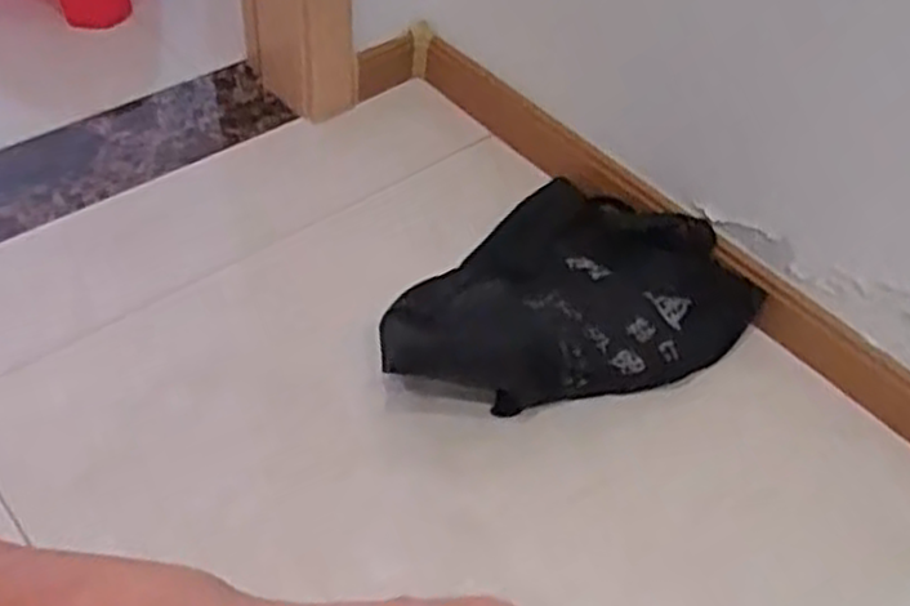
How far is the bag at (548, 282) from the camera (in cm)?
101.2
